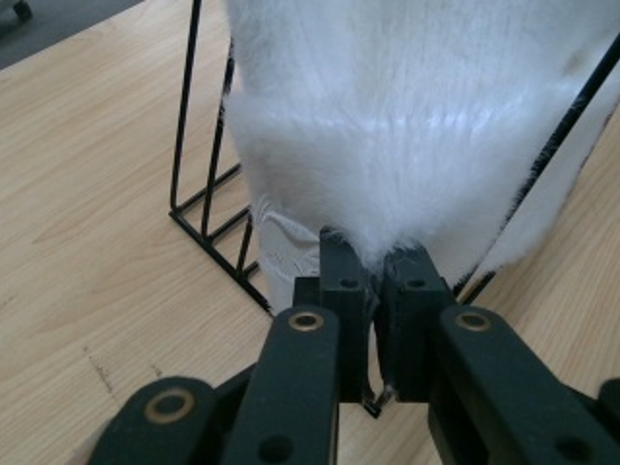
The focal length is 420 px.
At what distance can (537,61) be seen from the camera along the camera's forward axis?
0.296 ft

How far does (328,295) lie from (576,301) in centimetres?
18.4

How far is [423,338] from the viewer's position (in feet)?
0.26

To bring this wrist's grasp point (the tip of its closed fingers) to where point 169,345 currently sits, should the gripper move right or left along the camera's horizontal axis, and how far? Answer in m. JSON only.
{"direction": "left", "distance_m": 0.082}

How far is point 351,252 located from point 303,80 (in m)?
0.04

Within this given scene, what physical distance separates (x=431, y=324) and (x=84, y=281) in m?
0.21

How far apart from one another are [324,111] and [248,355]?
0.469 feet

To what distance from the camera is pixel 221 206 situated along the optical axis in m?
0.26

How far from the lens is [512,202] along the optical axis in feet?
0.34

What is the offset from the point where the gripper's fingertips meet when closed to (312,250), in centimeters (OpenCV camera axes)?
(-1.2, -0.2, 0.9)

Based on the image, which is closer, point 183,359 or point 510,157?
point 510,157

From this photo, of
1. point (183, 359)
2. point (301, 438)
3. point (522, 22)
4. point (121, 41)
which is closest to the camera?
point (301, 438)

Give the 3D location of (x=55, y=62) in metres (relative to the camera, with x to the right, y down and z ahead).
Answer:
(-0.209, -0.139, 0.349)

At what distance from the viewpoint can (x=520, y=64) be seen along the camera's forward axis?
0.297 ft

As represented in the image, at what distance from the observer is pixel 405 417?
0.604 feet

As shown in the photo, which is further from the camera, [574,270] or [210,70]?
[210,70]

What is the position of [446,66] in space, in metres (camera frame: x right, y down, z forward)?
(0.030, -0.037, 0.092)

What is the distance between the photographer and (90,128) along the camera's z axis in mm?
302

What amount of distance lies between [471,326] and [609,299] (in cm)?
18.6

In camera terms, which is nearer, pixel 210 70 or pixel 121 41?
pixel 210 70

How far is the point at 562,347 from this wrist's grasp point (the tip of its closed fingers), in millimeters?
143

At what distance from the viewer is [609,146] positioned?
0.26 m

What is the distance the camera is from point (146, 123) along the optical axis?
300 mm

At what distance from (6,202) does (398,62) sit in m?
0.27

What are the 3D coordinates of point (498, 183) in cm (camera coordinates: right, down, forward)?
(4.4, -1.2, 9.7)

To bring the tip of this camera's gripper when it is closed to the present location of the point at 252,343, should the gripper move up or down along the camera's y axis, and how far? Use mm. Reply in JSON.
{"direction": "down", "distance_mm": 47}

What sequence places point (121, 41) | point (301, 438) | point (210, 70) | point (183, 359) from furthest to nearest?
point (121, 41) > point (210, 70) > point (183, 359) > point (301, 438)
